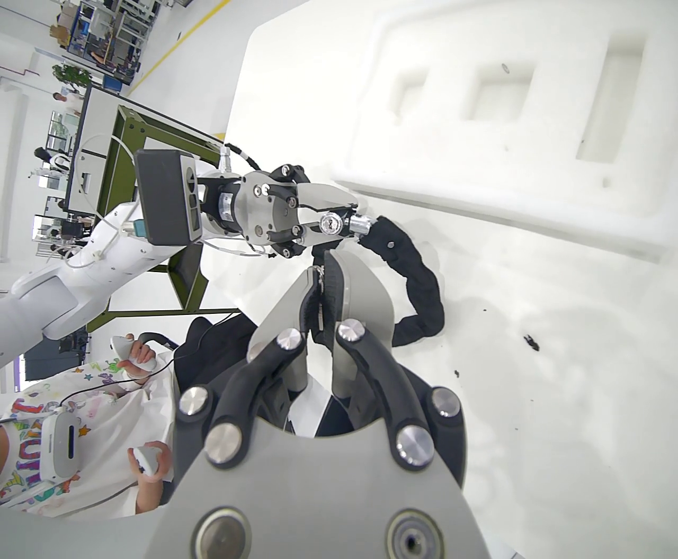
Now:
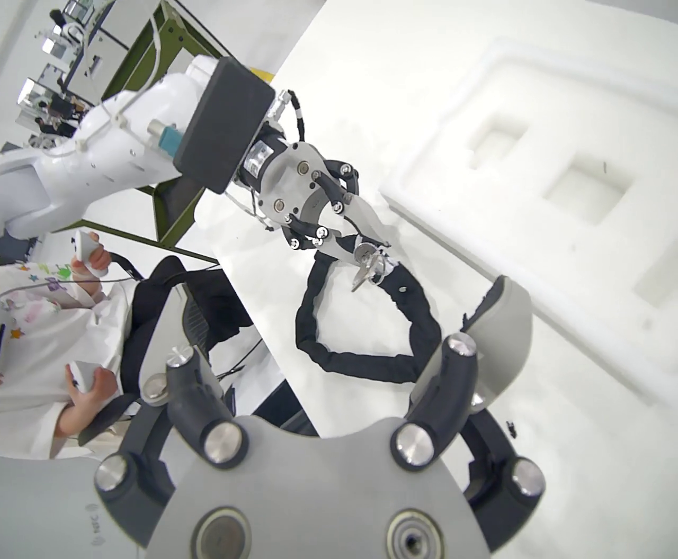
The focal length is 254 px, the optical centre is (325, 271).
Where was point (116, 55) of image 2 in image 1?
[98, 166]
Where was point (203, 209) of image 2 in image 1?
[206, 266]
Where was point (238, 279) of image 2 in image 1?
[252, 311]
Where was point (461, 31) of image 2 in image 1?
[354, 22]
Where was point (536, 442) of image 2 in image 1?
[561, 345]
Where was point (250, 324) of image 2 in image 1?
hidden
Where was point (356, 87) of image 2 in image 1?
[290, 107]
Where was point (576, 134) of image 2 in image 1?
[470, 54]
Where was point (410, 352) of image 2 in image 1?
[412, 311]
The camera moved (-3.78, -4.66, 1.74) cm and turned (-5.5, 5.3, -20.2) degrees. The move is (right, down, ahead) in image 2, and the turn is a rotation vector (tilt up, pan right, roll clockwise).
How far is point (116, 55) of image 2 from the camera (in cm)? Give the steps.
Same point in image 1: (98, 166)
Lens distortion: too large to triangulate
Estimated depth ≈ 127.1 cm
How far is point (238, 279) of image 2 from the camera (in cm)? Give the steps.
Same point in image 1: (252, 311)
Lens distortion: small
With the camera's turn undone = (252, 311) rotated by (5.5, -5.3, 20.2) degrees = (221, 255)
Disparity in y = 255 - 279 = -24 px
Pixels from centre = 255 - 271 = -16 px
Depth = (focal length × move down - pixels from centre × move ahead) / disparity = (254 × (-4.66) - (-16) × 1.74) / (-24) = (-1183.64 - (-27.84)) / (-24) = -1155.8 / (-24) = 48.2 cm
